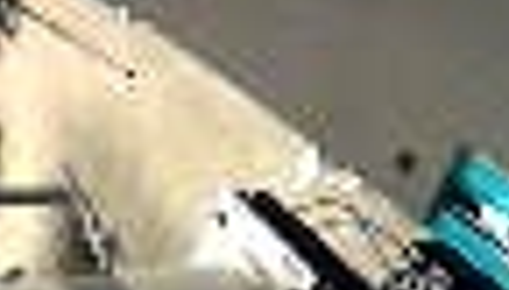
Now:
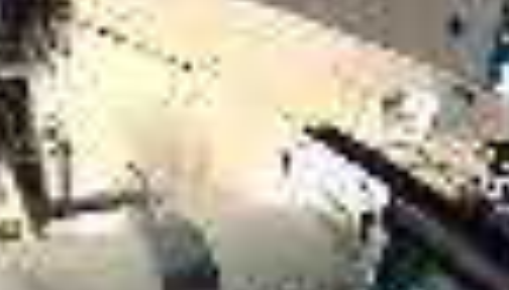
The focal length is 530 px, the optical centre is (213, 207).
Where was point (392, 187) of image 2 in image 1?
[319, 272]
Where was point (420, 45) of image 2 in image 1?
[364, 162]
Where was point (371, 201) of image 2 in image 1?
[297, 281]
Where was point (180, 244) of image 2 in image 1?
out of view
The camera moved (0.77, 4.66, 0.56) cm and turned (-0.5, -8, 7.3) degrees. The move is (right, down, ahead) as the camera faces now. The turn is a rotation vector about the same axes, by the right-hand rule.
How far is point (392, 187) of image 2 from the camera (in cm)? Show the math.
Match in image 1: (319, 272)
Lens distortion: too large to triangulate
Estimated depth ~ 38.1 cm
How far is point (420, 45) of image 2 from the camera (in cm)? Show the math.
Match in image 1: (364, 162)
Lens distortion: too large to triangulate
Estimated depth ~ 25.5 cm
